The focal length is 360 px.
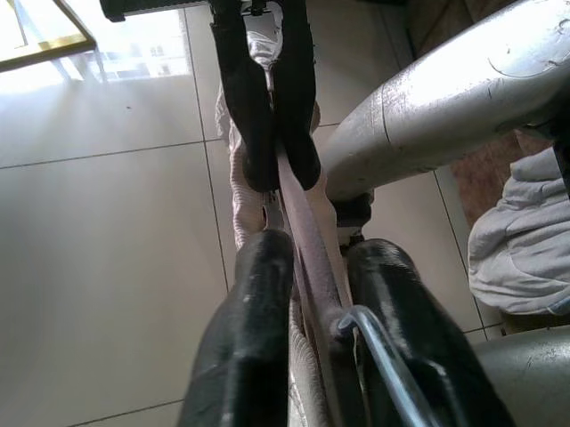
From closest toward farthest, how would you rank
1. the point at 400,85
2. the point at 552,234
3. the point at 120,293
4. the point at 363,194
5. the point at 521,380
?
1. the point at 521,380
2. the point at 400,85
3. the point at 363,194
4. the point at 552,234
5. the point at 120,293

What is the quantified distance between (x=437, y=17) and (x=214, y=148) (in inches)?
24.01

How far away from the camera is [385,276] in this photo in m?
0.073

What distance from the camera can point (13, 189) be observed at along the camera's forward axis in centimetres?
82.3

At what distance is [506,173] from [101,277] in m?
0.888

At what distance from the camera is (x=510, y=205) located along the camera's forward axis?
0.699 meters

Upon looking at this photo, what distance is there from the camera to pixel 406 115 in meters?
0.310

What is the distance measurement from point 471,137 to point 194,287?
2.192 ft

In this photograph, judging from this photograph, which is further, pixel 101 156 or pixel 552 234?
pixel 101 156

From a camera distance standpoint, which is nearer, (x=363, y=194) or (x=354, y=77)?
(x=363, y=194)

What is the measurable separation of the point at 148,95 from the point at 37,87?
0.261m

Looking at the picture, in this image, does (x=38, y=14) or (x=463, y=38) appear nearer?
(x=463, y=38)

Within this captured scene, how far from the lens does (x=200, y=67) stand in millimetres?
926

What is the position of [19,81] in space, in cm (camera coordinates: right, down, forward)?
(-65.3, -32.1, 86.7)

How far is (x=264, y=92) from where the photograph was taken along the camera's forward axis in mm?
143

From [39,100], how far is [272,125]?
0.960 meters

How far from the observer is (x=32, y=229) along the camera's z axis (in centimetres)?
81.7

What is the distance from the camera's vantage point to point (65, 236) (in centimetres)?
81.8

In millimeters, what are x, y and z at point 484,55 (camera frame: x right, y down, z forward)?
(143, -116, 264)

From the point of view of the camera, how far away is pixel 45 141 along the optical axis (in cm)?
84.3

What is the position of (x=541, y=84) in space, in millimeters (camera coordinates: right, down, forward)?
(172, -89, 246)

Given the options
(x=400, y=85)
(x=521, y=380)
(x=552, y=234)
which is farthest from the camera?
(x=552, y=234)

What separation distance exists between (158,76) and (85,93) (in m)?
0.182
